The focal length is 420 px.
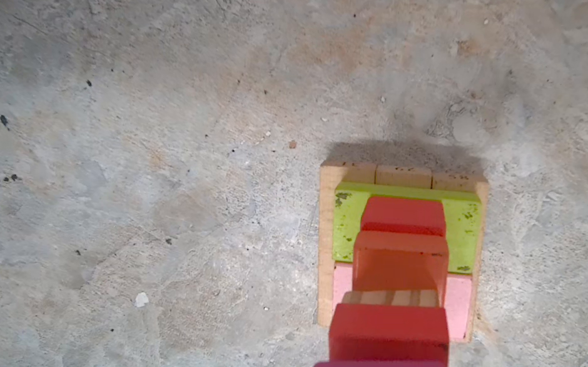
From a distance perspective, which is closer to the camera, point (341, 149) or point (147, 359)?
point (341, 149)

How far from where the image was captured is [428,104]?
0.600 feet

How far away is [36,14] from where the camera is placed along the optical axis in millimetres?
224

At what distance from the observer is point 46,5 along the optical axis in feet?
0.729

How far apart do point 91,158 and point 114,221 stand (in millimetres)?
31

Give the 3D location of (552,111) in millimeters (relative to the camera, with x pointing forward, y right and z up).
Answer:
(168, 114, 30)

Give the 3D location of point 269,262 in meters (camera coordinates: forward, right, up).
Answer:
(0.221, -0.011, -0.039)

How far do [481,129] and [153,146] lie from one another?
0.156 metres

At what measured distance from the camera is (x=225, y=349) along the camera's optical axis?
0.239 m

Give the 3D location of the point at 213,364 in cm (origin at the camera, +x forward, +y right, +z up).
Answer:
(24.3, -4.2, -9.5)

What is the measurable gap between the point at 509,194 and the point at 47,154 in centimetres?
22.6

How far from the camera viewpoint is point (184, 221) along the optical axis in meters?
0.228

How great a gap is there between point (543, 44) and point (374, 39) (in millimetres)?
73

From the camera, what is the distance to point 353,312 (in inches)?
4.31

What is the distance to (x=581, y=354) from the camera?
0.608ft

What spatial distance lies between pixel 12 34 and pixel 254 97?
0.115 m

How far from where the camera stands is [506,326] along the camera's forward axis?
19.3 centimetres

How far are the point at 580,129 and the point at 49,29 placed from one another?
0.244 meters

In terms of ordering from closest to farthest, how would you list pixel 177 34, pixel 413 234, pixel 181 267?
1. pixel 413 234
2. pixel 177 34
3. pixel 181 267

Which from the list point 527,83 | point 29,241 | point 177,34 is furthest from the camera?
point 29,241

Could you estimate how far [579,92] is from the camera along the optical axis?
164 millimetres

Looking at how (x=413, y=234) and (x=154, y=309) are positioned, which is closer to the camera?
(x=413, y=234)

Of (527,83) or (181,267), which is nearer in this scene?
(527,83)
